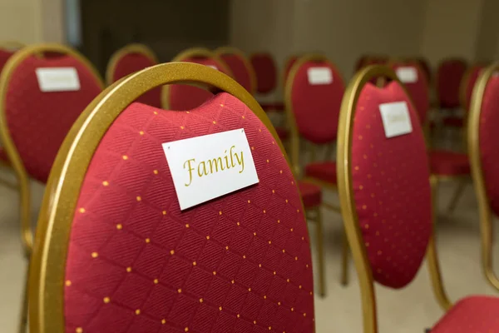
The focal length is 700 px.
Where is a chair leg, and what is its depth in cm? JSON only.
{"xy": [320, 254], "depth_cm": 229.0}
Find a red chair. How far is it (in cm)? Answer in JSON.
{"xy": [314, 124], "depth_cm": 260.6}
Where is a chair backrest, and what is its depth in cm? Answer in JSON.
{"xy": [384, 188], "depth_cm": 153.2}
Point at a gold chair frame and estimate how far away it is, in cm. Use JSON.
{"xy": [313, 180], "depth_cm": 242.2}
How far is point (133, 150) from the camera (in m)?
1.184
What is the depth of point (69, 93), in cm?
205.7
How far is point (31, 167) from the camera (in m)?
1.940
